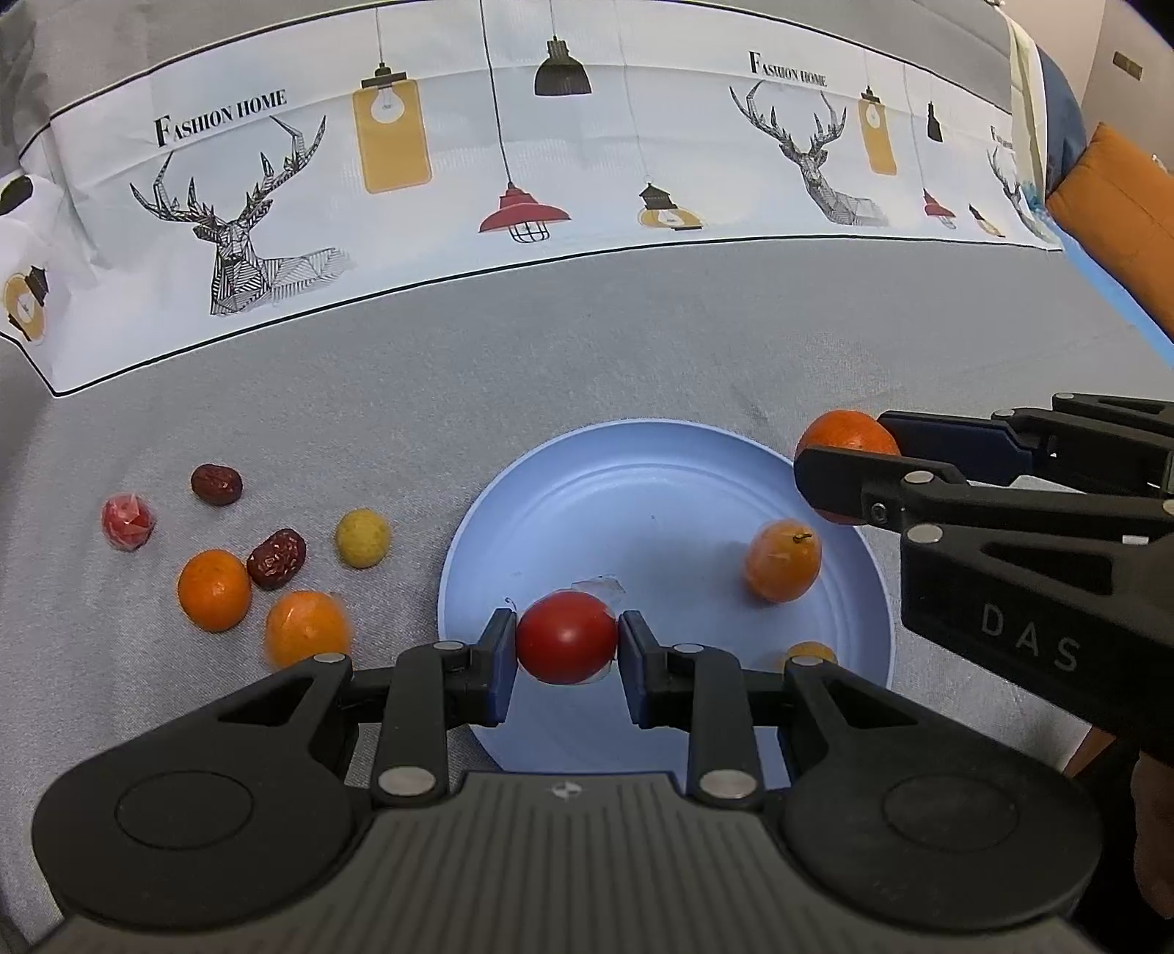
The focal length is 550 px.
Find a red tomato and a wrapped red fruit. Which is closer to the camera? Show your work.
Red tomato: at (566, 636), depth ≈ 13.9 cm
Wrapped red fruit: at (128, 522), depth ≈ 21.7 cm
Compare the depths: 13.9 < 21.7
Closer: red tomato
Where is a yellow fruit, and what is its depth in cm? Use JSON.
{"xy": [362, 539], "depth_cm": 23.6}
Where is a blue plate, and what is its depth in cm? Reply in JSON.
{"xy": [632, 486], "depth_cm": 27.5}
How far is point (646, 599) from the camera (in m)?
0.243
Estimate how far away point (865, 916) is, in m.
0.036
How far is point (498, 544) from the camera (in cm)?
24.4
